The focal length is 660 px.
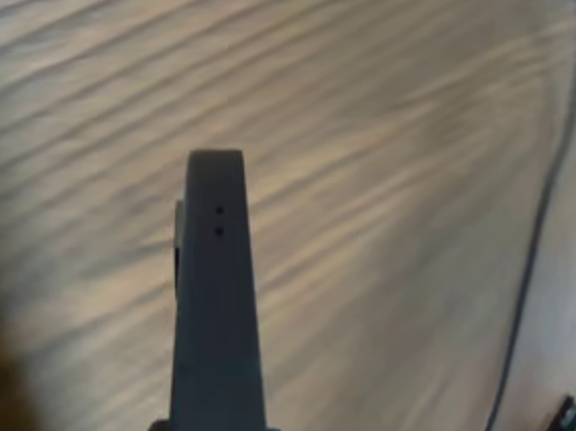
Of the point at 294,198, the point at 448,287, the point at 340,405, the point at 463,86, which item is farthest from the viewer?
the point at 448,287

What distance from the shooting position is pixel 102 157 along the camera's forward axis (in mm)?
159

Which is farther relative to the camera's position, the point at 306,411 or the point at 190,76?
the point at 306,411

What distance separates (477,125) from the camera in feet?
1.11

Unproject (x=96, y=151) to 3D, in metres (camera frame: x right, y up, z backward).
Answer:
(-0.046, 0.015, -0.157)

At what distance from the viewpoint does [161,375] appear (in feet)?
0.62

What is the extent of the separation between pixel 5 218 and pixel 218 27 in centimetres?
7.9

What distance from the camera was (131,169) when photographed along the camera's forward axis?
166 mm

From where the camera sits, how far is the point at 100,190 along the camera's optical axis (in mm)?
160

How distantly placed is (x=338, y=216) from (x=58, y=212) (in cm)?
12.3

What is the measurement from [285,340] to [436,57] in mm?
137

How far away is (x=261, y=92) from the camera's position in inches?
7.92

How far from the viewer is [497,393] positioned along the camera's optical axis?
0.46 meters

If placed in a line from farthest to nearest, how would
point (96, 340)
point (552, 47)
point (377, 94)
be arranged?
point (552, 47)
point (377, 94)
point (96, 340)

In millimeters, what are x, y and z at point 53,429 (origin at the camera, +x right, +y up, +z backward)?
(-60, -55, -163)

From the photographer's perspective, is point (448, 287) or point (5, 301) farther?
point (448, 287)

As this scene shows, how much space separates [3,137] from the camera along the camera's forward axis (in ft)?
0.45

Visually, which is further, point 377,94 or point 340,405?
point 340,405

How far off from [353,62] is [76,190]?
121mm

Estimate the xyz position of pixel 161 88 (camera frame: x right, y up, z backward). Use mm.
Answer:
(-33, 33, -169)

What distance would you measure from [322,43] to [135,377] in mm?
122

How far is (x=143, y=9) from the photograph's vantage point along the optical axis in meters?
0.16

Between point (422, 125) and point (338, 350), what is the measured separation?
102mm
